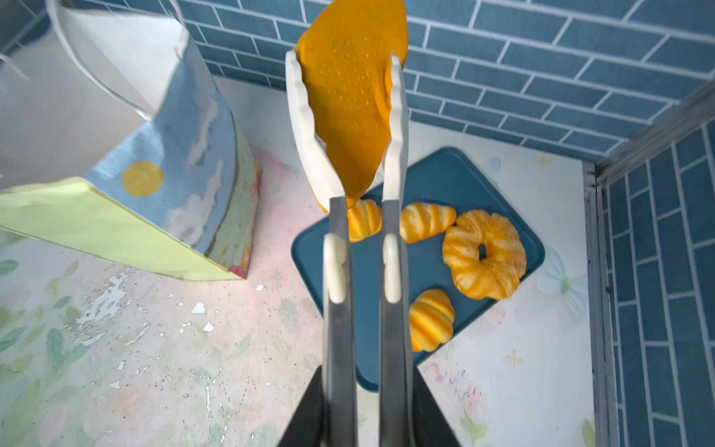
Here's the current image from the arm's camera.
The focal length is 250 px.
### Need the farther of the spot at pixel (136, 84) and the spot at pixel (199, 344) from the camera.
The spot at pixel (199, 344) is the more distant one.

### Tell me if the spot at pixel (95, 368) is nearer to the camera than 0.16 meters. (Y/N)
N

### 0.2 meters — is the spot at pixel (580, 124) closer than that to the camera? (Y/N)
N

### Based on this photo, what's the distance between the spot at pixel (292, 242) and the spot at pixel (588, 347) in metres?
About 0.511 meters, straight-line.

